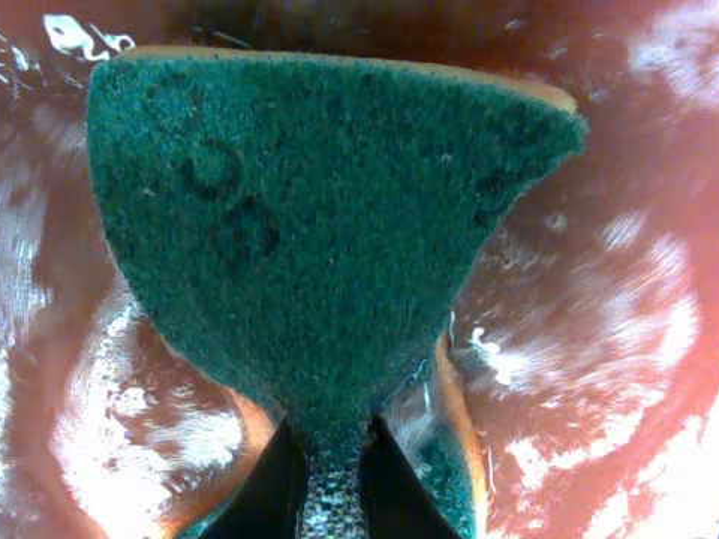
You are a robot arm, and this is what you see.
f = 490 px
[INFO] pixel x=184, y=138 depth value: 64 millimetres
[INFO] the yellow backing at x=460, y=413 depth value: 103 millimetres
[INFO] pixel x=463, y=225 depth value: 72 millimetres
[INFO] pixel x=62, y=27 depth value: 76 millimetres
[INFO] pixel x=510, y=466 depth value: 110 millimetres
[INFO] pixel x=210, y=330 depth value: 75 millimetres
